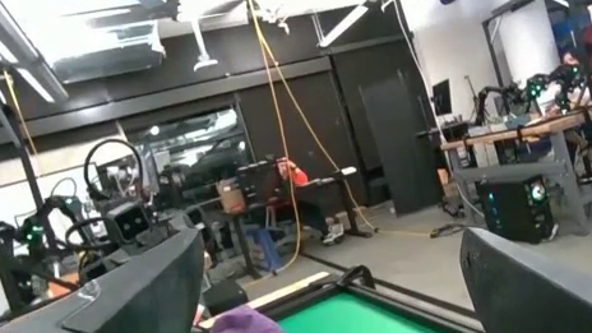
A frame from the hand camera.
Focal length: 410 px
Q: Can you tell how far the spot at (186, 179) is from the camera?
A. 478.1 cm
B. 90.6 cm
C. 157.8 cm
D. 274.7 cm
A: A.
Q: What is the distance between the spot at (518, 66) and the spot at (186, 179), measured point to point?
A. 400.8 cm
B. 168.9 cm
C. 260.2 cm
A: A.
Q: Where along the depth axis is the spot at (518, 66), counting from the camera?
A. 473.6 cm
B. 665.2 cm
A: A.
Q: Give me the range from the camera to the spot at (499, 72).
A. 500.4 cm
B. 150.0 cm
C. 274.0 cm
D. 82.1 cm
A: A.
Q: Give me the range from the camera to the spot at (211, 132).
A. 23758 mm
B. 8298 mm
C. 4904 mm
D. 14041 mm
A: C.
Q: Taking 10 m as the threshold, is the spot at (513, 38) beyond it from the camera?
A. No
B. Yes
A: A.
